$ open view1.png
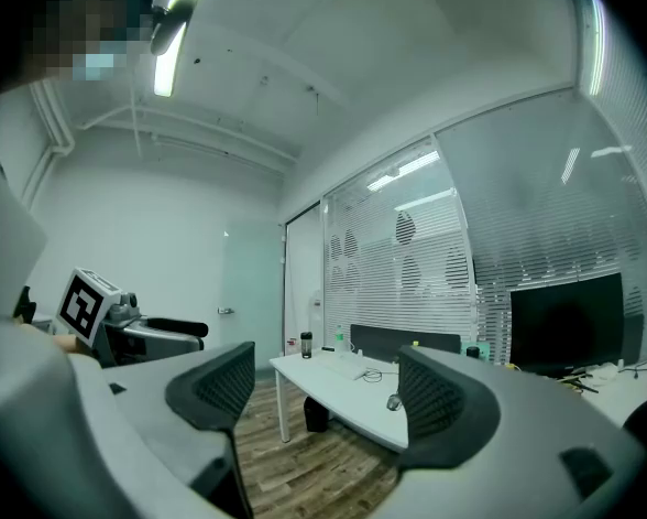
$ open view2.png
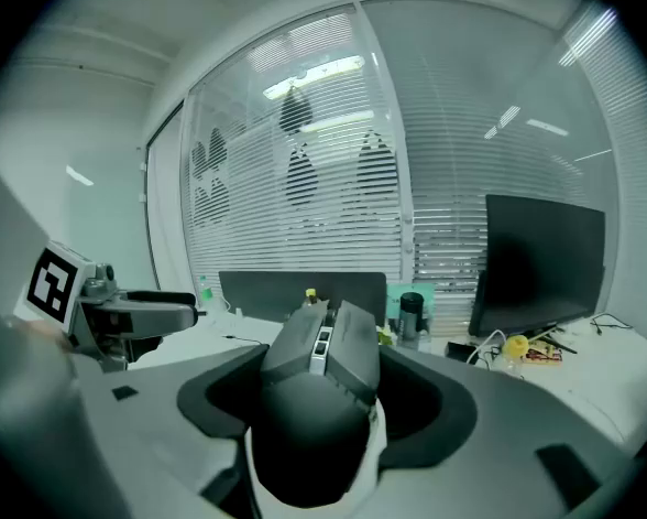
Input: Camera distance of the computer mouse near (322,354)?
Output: It's about 0.09 metres away.
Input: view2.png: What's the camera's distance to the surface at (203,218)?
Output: About 0.87 metres from the camera.
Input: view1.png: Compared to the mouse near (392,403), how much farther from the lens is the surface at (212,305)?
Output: Estimated 1.31 metres.
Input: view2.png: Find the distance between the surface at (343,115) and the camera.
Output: The surface at (343,115) sits about 0.51 metres away.
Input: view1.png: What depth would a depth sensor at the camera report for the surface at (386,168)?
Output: Maybe 1.25 metres.
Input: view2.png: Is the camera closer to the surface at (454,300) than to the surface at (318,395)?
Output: No.
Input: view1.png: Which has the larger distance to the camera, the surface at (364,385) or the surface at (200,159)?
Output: It's the surface at (200,159).
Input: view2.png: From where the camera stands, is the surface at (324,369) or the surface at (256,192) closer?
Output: Should be the surface at (324,369).
